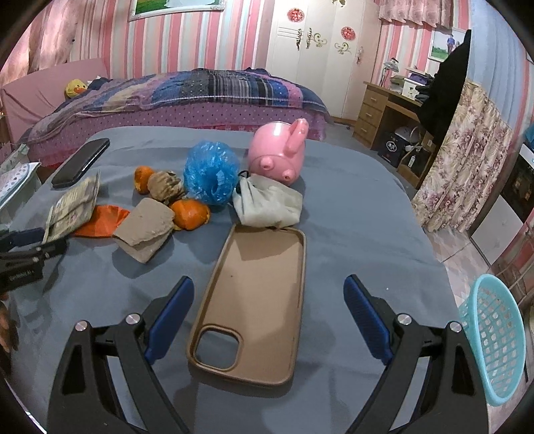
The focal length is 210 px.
1. Locate a pink pig-shaped pot and estimate the distance from the camera (inches).
[279, 154], 9.2 inches
2. Locate the brown phone case with one point.
[253, 300]
3. what is distance of the blue plastic bag to the camera
Use inches.
7.4
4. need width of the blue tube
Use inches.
no blue tube in this image
